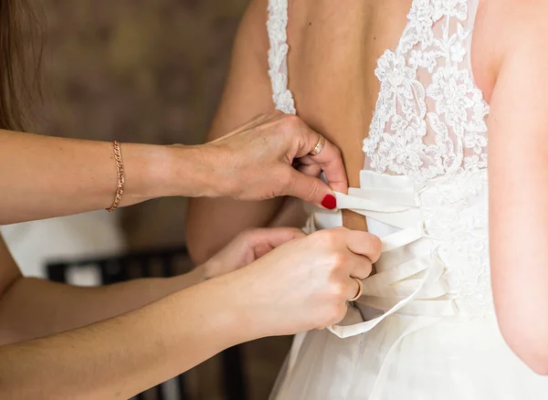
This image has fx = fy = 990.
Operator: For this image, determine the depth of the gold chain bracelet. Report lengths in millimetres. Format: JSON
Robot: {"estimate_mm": 856}
